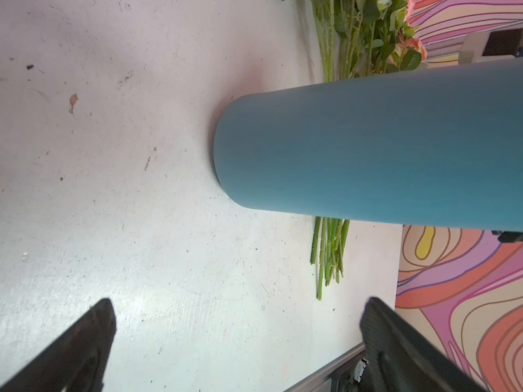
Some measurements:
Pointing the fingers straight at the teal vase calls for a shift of eight centimetres to the right and four centimetres up.
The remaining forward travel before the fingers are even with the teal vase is five centimetres.
